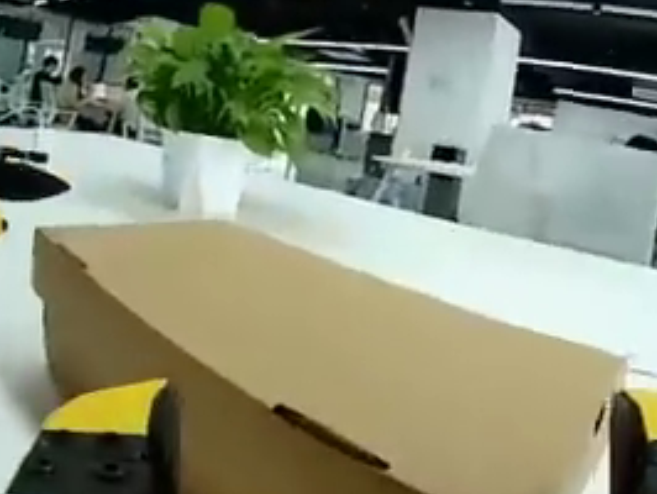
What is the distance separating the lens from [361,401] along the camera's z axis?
0.547 feet

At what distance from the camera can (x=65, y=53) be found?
5.119m

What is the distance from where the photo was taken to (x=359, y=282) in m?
0.303

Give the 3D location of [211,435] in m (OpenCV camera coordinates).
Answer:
(-0.043, 0.070, 0.178)

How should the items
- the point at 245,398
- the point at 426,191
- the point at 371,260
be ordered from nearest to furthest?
the point at 245,398
the point at 371,260
the point at 426,191

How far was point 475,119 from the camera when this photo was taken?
5.384 m

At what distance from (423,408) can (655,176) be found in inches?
42.41

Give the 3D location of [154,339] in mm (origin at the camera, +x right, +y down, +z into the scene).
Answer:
(-68, 38, 194)

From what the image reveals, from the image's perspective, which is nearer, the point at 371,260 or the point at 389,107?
the point at 371,260

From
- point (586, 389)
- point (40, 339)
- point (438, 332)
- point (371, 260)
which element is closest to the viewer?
point (586, 389)

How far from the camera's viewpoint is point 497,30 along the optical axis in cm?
520.6

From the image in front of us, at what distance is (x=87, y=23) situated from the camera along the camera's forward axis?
5092mm

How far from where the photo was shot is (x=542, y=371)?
20.2 centimetres

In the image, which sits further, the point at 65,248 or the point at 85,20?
the point at 85,20

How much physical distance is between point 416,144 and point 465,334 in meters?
5.645

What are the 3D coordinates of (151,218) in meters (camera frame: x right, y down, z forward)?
(-0.260, -0.035, 0.736)

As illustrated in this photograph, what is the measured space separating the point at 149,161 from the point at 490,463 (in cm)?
133.0

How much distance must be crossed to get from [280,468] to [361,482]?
0.106 feet

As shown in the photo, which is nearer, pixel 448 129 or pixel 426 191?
pixel 426 191

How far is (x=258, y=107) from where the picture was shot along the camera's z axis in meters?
0.780

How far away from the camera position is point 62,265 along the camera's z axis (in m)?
0.252

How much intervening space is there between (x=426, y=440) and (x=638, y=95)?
5887 millimetres

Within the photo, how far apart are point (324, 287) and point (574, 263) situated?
0.750 meters
